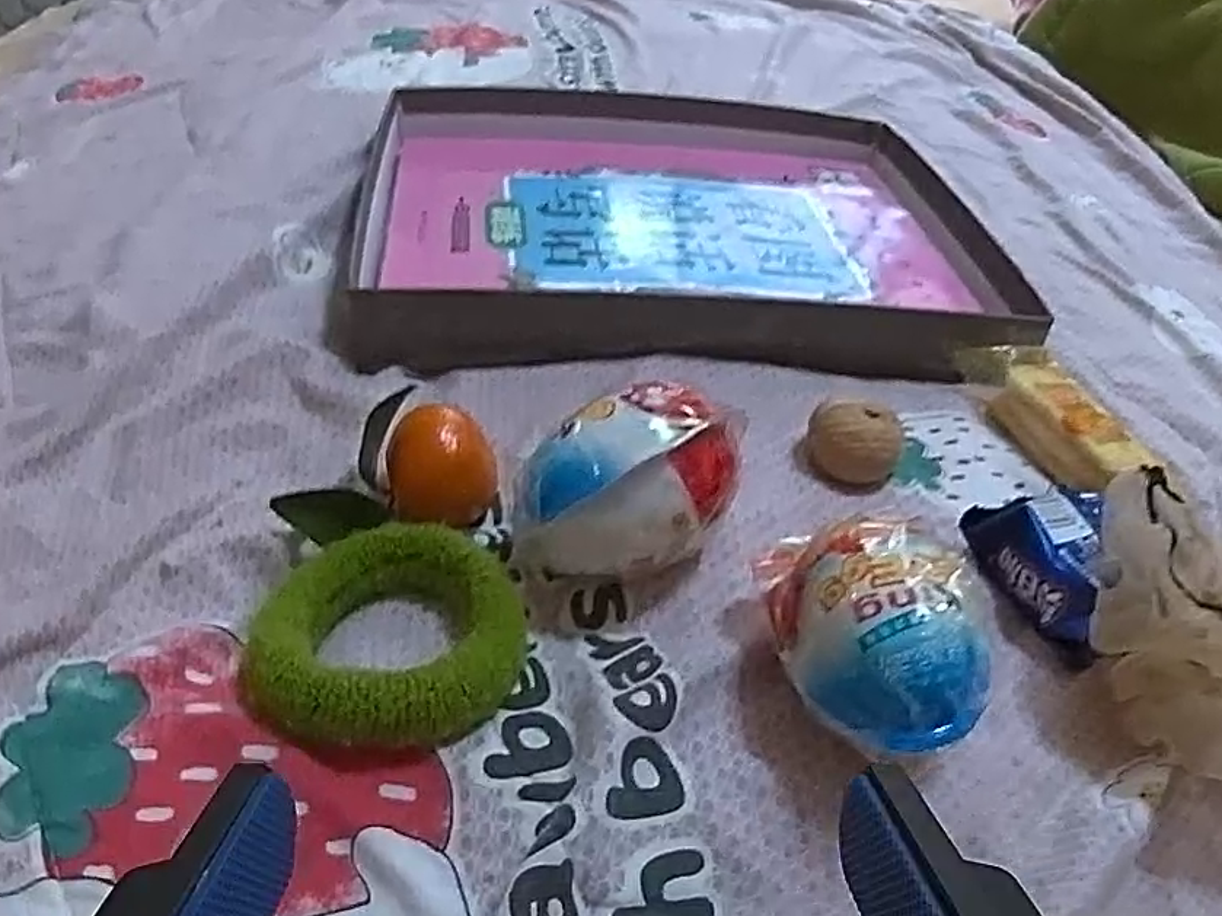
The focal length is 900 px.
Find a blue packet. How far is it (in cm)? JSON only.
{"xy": [1036, 570], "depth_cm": 25.2}
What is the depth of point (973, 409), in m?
0.340
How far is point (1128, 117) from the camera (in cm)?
69.6
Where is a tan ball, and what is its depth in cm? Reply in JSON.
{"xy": [849, 441], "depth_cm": 28.8}
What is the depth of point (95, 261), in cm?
36.1
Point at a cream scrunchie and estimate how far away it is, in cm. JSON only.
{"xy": [1196, 672], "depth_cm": 19.7}
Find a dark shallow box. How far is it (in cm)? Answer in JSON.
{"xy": [359, 242], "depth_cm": 34.3}
